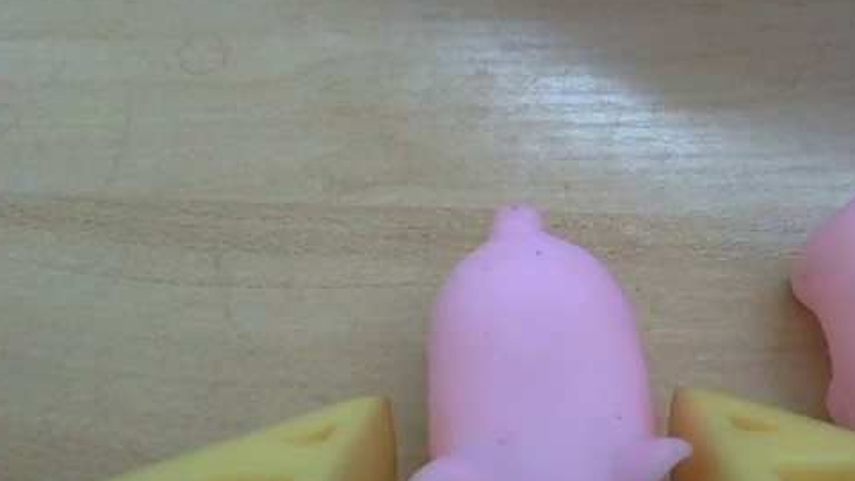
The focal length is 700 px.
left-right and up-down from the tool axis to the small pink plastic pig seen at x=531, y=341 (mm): left by 0; up by 21
